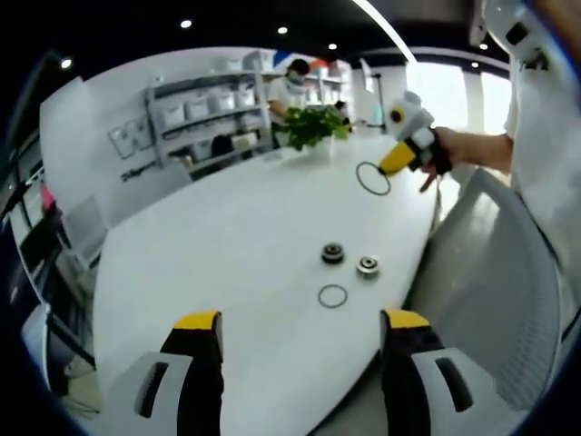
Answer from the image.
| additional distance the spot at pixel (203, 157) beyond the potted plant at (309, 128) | 1286 millimeters |
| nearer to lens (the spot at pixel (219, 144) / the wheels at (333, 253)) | The wheels at (333, 253) |
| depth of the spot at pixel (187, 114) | 1665 millimeters |
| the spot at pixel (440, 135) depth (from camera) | 222 millimeters |
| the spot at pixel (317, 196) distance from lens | 598 millimeters |
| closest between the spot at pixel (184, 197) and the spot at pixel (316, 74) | The spot at pixel (184, 197) |
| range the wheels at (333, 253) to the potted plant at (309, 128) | 723 millimeters |
